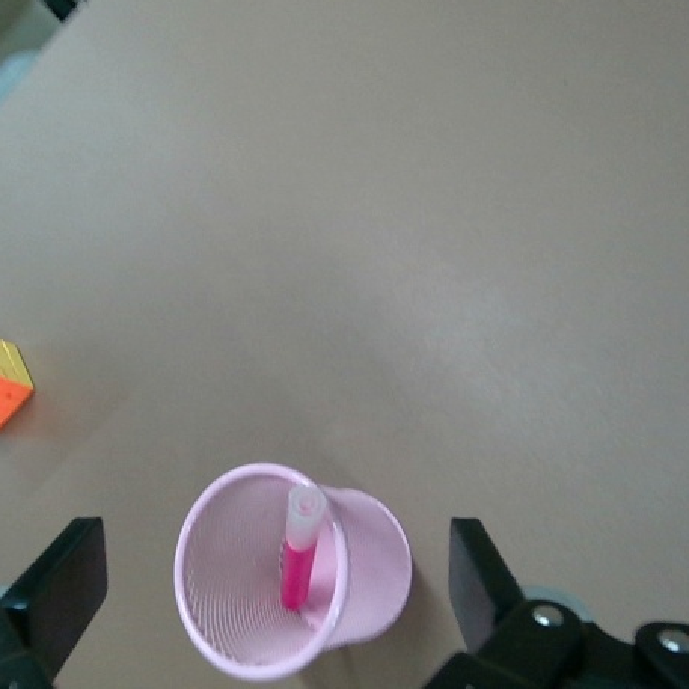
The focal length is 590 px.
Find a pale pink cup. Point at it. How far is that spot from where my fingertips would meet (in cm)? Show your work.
Where the fingertips would meet: pixel (277, 554), depth: about 16.4 cm
Pale pink cup: pixel (364, 585), depth: about 31.1 cm
Ahead = object depth - fingertip depth = 31.1 - 16.4 = 14.7 cm
Right of the fingertips: about 3.7 cm
Down from the fingertips: about 7.3 cm
Total distance = sqrt(ahead^2 + right^2 + down^2) = sqrt(14.7^2 + 3.7^2 + 7.3^2) = 16.8 cm
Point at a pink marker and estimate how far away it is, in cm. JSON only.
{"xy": [300, 551], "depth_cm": 26.4}
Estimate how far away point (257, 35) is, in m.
0.521
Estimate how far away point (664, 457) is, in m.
0.283
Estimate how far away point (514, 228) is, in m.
0.354
